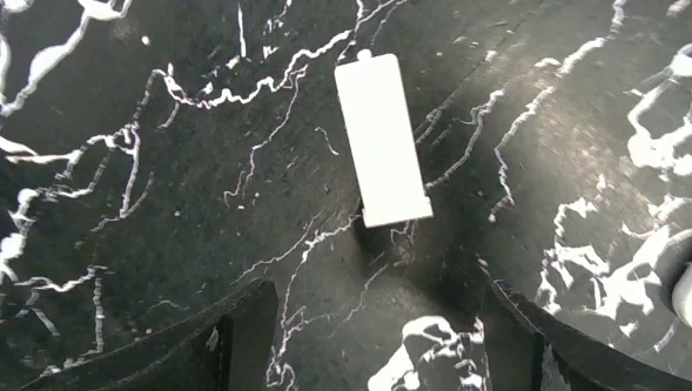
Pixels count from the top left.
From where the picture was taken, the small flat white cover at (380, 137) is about 0.195 m away.
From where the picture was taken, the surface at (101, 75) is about 0.224 m away.
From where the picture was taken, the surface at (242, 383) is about 0.120 m away.
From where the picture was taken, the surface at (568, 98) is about 0.175 m away.
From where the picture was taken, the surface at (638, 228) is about 0.174 m away.
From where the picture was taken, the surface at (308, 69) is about 0.200 m away.
